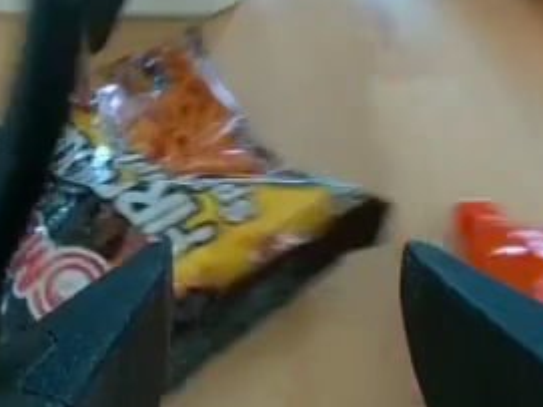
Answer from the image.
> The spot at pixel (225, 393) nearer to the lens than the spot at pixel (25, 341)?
no
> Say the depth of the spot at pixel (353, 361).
216 mm
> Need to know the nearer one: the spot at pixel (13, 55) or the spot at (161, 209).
the spot at (161, 209)
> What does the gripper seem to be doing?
Handling or reaching for packaged items
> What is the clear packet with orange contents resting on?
A black and yellow packet
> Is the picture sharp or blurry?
Blurry
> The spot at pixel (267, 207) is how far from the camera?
195 mm
